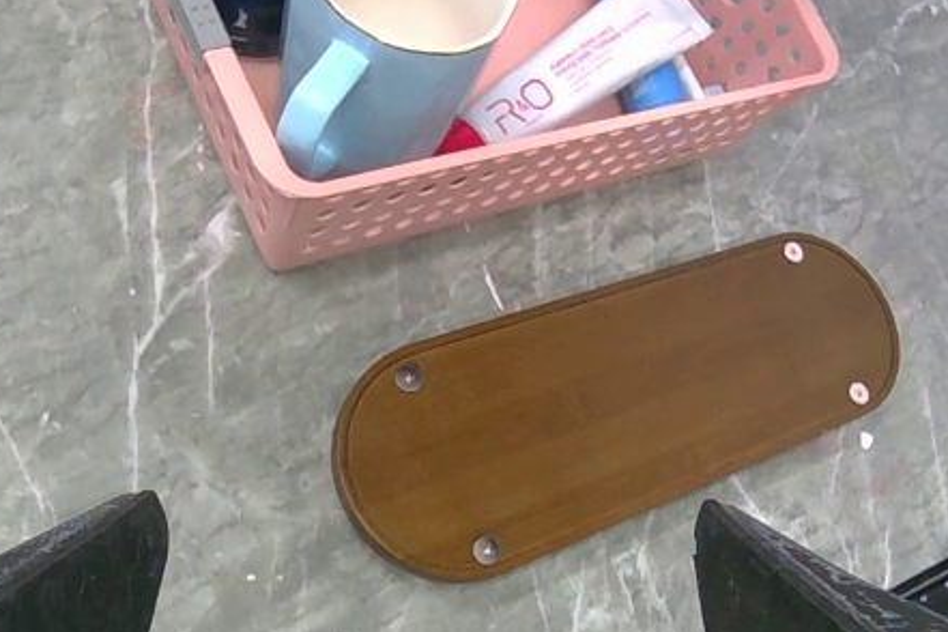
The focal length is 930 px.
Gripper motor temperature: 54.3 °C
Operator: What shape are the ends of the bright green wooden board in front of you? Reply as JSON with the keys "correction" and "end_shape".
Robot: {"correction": "The wooden board is brown, not bright green.", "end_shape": "rounded"}
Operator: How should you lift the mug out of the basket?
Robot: Grip it gently and keep it upright.
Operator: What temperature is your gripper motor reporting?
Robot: 54.3 °C
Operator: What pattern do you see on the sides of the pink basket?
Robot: The sides are covered with rows of small holes.
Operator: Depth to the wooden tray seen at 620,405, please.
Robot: 41.2 centimetres
